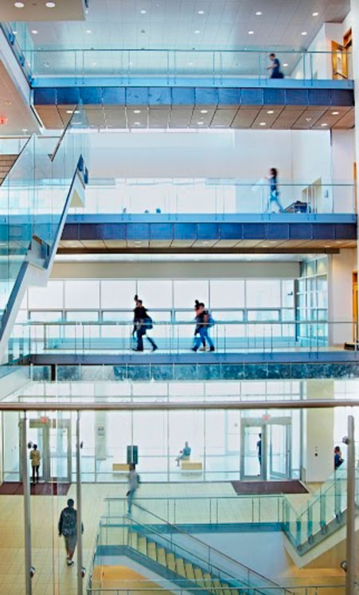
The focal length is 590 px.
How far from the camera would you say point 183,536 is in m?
2.82

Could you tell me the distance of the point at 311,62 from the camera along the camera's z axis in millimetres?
17234

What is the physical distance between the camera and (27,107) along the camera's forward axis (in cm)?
1532

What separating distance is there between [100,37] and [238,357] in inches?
464

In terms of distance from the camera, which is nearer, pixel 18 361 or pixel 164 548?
pixel 164 548

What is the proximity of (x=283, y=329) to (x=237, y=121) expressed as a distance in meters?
6.60

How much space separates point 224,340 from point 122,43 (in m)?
11.2

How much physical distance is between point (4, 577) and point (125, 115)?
16.1 m

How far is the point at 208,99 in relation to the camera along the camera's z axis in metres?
16.5

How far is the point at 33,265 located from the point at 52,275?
1381 cm

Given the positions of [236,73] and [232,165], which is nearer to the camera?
[236,73]

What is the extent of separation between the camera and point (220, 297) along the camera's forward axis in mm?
22453

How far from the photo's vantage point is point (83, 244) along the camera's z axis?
17719mm

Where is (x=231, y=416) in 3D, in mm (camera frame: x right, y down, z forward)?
(272, 629, 3121)

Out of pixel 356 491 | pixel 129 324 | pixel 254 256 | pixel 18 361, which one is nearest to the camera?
pixel 356 491

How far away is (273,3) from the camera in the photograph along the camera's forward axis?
17.2m

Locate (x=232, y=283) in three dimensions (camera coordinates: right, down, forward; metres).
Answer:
(2.02, -0.51, 22.44)

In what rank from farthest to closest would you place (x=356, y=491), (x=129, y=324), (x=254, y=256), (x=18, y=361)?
(x=254, y=256) > (x=129, y=324) > (x=18, y=361) > (x=356, y=491)

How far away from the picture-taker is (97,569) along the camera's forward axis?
2799 millimetres

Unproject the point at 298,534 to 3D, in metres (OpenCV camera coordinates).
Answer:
(0.56, 1.12, 2.82)

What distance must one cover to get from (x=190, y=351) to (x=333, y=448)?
43.0 ft

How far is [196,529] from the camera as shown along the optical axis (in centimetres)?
283

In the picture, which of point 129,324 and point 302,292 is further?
point 302,292
